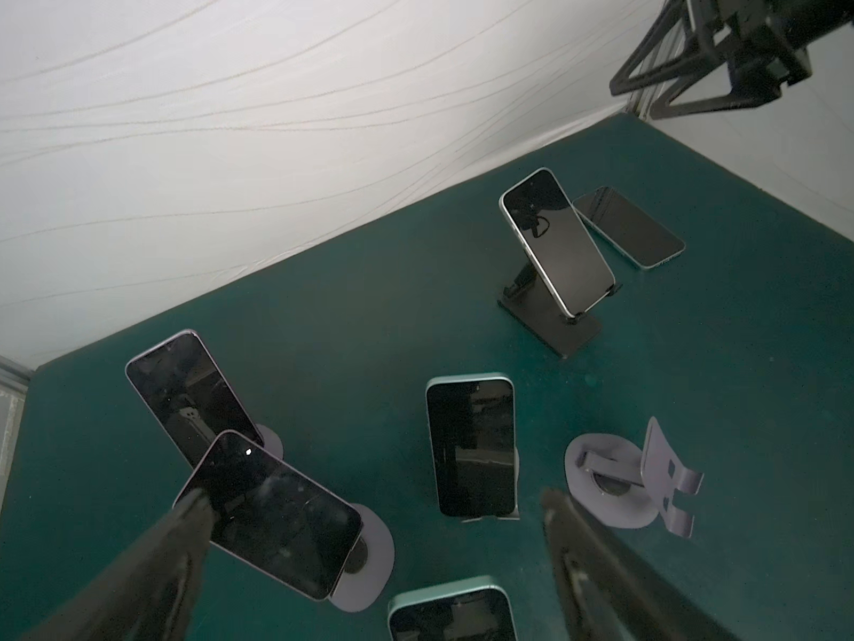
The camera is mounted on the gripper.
Query: Gripper needs to go left or right to reach the propped phone at pixel <472, 410>?
Result: right
Query: Gripper needs to go left or right to reach the teal phone at pixel <457, 610>?
Result: right
Query: Gripper needs to go left or right to reach the black phone stand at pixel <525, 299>?
Result: right
Query: In the gripper's camera frame: up or down to point at the teal phone at pixel <457, 610>?
Result: down
